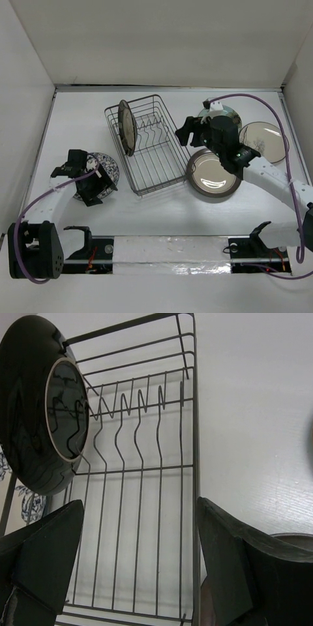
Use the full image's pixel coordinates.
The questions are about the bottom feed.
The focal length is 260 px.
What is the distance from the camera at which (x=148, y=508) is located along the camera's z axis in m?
0.378

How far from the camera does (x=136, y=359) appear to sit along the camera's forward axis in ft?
1.607

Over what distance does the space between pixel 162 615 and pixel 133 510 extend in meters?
0.145

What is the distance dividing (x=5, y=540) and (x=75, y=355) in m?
0.552

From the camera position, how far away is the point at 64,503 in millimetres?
425

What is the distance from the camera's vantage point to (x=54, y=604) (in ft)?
0.335

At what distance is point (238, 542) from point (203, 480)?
28.6 cm

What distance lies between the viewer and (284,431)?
1.168 feet

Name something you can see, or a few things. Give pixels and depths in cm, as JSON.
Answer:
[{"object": "rack", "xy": [135, 496], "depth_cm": 39.2}]

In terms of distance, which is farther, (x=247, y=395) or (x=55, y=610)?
(x=247, y=395)

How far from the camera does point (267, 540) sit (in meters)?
0.085

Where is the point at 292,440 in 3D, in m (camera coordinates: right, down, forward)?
(0.182, -0.039, 0.348)

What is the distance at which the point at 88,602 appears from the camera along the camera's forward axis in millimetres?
360

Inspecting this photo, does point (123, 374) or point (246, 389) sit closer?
point (246, 389)

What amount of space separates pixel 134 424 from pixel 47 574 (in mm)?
363

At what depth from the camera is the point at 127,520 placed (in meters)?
0.383

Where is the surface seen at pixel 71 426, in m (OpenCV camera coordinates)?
(-0.120, -0.061, 0.360)

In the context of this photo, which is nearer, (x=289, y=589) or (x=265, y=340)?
(x=289, y=589)
